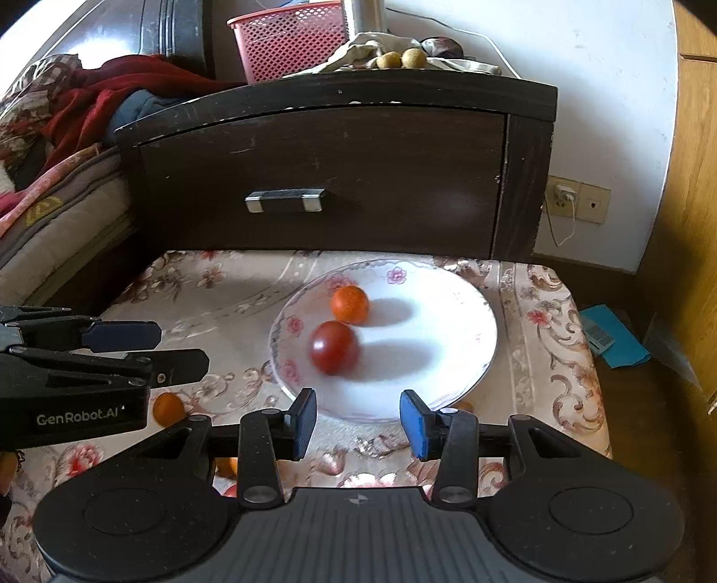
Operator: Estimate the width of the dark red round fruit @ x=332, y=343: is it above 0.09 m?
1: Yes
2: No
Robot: 2: No
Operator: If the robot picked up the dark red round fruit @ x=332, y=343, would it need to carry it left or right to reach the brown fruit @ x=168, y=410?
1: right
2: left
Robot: 2: left
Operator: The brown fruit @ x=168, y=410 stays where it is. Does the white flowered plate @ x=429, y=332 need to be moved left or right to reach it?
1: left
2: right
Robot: 1: left
